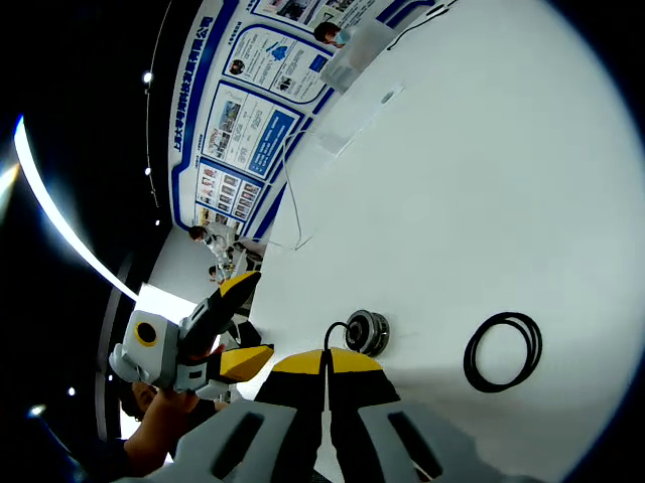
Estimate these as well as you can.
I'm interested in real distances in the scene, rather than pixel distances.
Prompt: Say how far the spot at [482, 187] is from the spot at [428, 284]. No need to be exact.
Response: 9 centimetres

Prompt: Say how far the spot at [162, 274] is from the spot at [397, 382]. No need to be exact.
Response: 472 centimetres

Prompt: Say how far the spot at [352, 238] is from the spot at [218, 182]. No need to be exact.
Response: 316 centimetres

